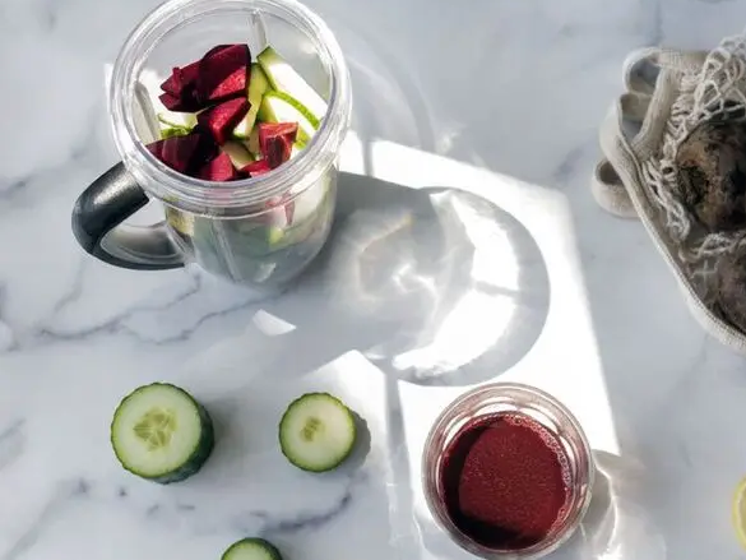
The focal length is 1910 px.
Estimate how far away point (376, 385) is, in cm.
87.6
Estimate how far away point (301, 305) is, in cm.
88.2
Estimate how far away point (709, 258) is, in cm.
89.0
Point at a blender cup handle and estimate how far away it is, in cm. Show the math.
Location: (116, 235)
Opposite edges: (86, 189), (162, 268)
Size in the image = √((162 − 86)² + (268 − 189)²) = 110 px
Physical size ≈ 4.6 cm
Depth = focal length × physical size ÷ size in the image = 1910 × 4.6 ÷ 110 = 79.9 cm
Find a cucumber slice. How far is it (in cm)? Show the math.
Location: (161, 434)
Opposite edges: (115, 411), (208, 457)
Size in the image = √((208 − 115)² + (457 − 411)²) = 104 px
Physical size ≈ 4.6 cm
Depth = focal length × physical size ÷ size in the image = 1910 × 4.6 ÷ 104 = 84.5 cm
